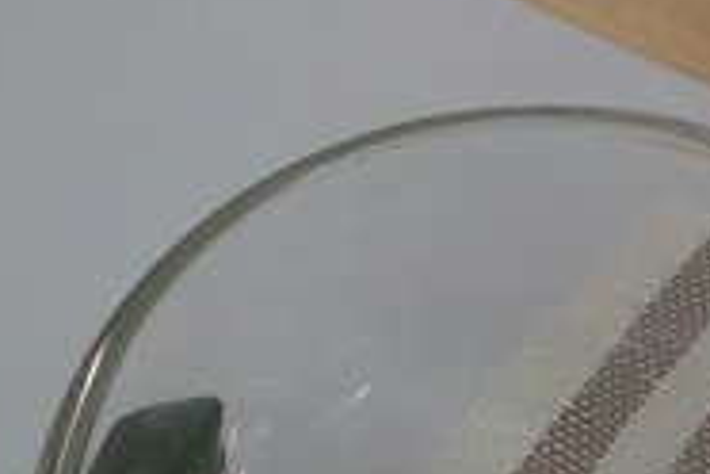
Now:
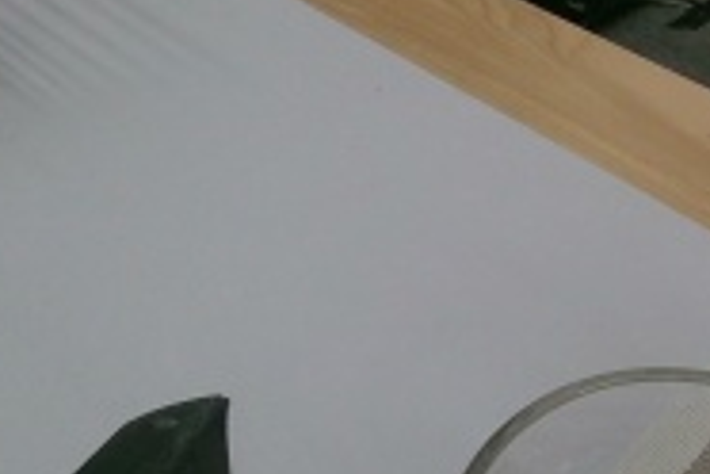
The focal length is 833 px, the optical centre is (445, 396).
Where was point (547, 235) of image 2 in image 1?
[436, 77]
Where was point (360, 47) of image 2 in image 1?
out of view
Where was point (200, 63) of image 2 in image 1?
out of view
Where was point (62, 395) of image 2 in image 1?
out of view
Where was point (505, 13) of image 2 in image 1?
out of view
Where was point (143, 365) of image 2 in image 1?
out of view
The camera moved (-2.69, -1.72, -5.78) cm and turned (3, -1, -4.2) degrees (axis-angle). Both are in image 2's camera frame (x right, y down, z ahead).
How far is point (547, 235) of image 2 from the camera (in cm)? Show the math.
Same point in image 1: (436, 77)
Lens distortion: small
With the camera's turn undone = (436, 77) rotated by (-3, 1, 4.2) degrees = (472, 127)
Shift in y = 127 - 235 = -108 px
Pixels from centre = 127 - 396 = -269 px
Depth = (focal length * move down - pixels from centre * move ahead) / shift = (833 * (-1.72) - (-269) * (-5.78)) / (-108) = (-1432.76 - 1554.82) / (-108) = -2987.58 / (-108) = 27.7 cm
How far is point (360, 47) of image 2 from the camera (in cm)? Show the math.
Same point in image 1: out of view, so can't triangulate
Depth by eye: about 33.8 cm
